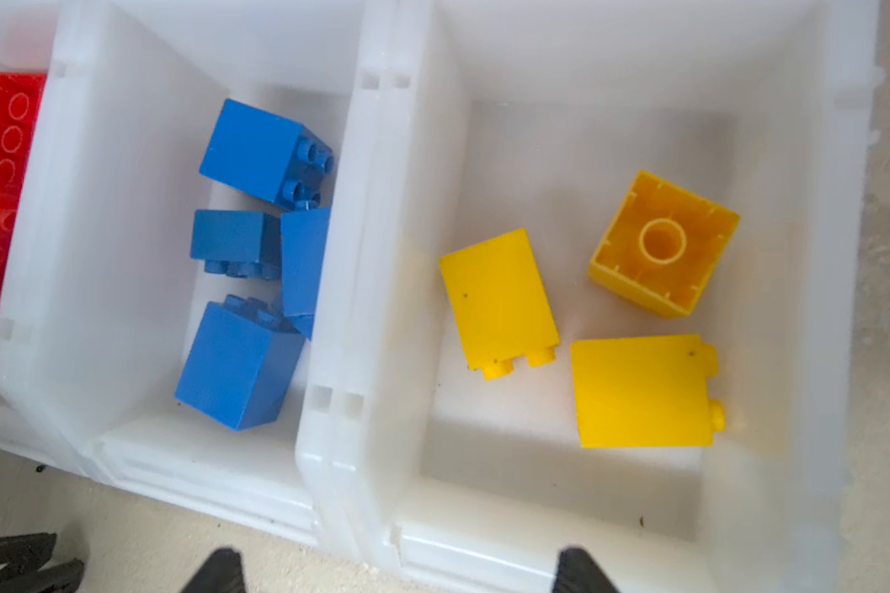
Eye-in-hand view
[request] Straight-line from the fingertips, is the small blue brick at x=269, y=157 at most 200mm away? Write 1 for yes and 0 for no.
[reply] 1
[request] Is the yellow lego at x=488, y=274 within 14mm of where the gripper's forward line would pass? Write 1 for yes and 0 for no.
[reply] 0
[request] which way does the yellow brick at x=646, y=403 need to move to get to the yellow lego at x=488, y=274? left or right?
[reply] left
[request] Quick one: in the image, is the small blue brick at x=269, y=157 down or up from the yellow brick at x=646, y=403?
[reply] up
